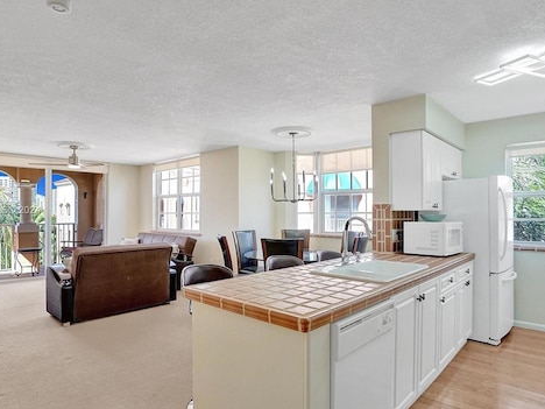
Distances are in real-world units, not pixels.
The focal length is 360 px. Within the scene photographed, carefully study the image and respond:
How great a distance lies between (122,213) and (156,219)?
2.72 feet

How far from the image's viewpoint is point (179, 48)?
8.00 feet

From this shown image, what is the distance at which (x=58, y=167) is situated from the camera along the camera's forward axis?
23.8ft

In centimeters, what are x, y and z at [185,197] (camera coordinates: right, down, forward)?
(-186, -15, 758)

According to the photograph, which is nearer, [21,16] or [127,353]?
[21,16]

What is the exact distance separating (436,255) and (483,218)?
743mm

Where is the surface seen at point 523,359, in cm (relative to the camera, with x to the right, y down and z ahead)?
(223, 138, 321)

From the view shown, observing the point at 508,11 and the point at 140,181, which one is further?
the point at 140,181

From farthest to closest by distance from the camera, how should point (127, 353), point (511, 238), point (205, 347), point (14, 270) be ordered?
point (14, 270)
point (511, 238)
point (127, 353)
point (205, 347)

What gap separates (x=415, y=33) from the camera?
2.26 meters

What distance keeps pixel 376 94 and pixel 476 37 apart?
45.6 inches

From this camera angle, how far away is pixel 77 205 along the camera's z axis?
8.48 metres

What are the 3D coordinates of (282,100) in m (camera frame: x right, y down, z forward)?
(0.10, -1.05, 3.64)

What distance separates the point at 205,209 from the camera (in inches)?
268

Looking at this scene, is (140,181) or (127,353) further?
(140,181)

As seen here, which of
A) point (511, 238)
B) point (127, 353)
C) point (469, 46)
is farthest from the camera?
point (511, 238)

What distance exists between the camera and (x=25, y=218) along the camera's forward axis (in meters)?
7.08

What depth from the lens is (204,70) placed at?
283 cm

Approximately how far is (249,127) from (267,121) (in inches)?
15.6

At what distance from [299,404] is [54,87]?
3297 mm

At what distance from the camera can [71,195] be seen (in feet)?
27.3

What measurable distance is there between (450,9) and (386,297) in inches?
63.7

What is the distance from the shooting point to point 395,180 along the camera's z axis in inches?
143
